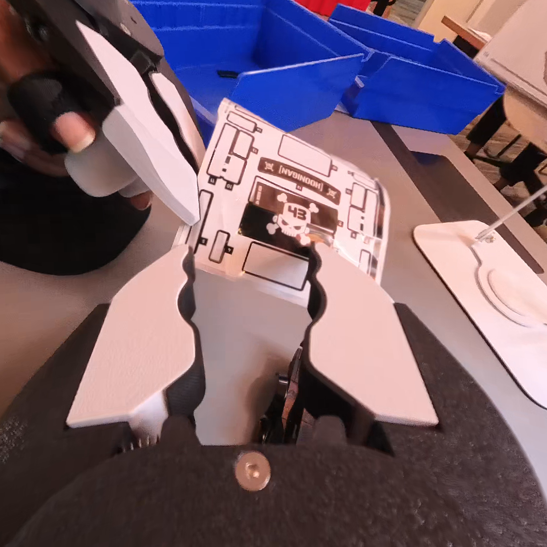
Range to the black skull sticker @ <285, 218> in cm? Approximately 14.8 centimeters.
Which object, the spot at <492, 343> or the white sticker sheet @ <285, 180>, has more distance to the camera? The spot at <492, 343> is the more distant one.
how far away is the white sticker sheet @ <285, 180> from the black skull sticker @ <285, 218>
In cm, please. Somewhere around 2.2 centimeters.
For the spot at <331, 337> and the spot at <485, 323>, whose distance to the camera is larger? The farther one is the spot at <485, 323>.
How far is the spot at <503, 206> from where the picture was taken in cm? 51.9 centimeters from the camera.
